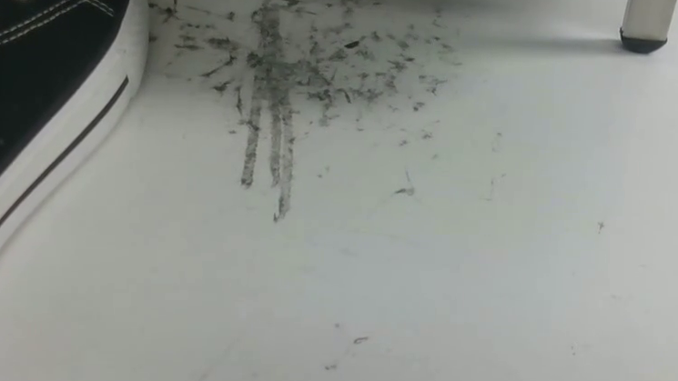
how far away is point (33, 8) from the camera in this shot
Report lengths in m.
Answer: 0.313 meters.
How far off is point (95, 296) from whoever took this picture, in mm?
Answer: 276 millimeters.
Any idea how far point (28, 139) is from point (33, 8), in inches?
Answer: 2.1 inches.
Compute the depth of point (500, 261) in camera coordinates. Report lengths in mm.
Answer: 283 millimeters.
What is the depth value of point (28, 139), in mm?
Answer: 290 millimeters.
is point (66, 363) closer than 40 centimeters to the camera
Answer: Yes.
